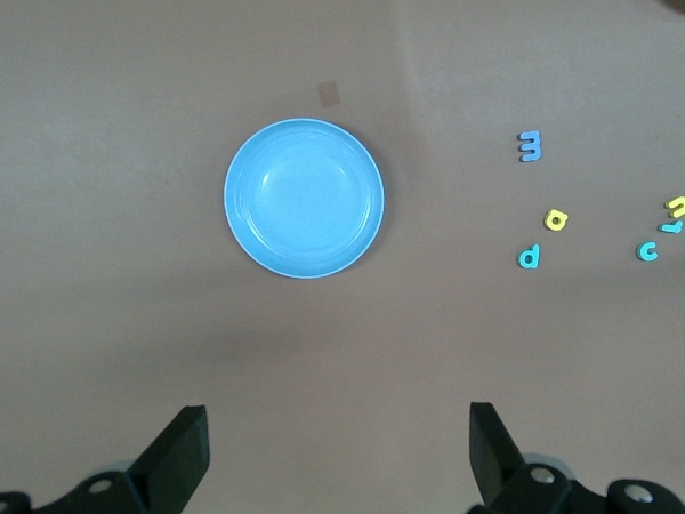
Measure how far the blue plate near column 303, row 191 is from the gripper's fingertips. Answer: roughly 43 cm
